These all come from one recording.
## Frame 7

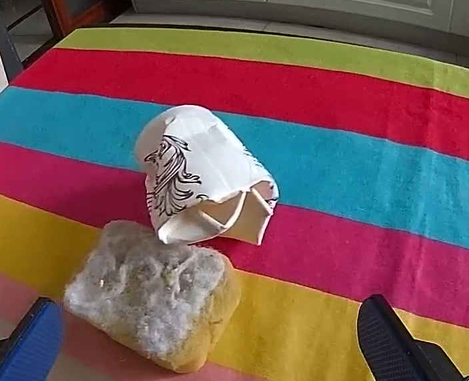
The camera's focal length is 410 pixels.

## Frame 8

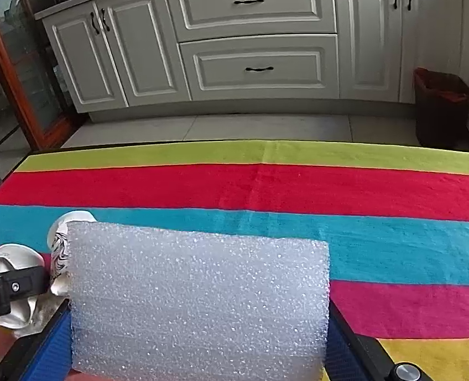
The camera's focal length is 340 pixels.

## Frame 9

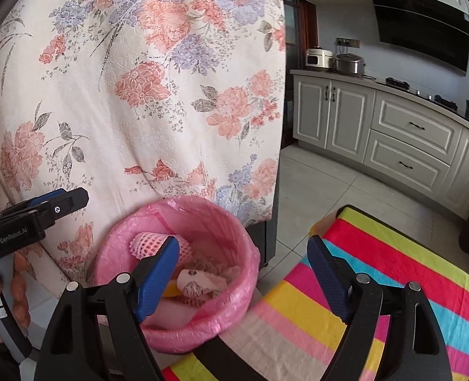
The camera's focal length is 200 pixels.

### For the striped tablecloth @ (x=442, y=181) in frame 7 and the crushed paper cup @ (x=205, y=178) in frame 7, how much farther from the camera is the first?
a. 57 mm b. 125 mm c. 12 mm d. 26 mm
a. 57 mm

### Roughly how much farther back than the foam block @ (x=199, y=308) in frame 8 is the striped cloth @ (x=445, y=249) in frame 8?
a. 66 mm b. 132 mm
b. 132 mm

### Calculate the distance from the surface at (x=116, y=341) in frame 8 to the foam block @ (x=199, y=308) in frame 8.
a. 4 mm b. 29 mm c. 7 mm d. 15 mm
b. 29 mm

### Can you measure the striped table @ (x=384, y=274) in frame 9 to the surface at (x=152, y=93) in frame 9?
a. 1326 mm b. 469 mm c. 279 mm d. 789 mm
b. 469 mm

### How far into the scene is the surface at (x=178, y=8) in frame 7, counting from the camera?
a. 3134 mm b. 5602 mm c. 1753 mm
c. 1753 mm

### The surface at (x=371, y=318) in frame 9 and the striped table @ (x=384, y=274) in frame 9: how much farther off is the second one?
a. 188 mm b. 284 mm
a. 188 mm

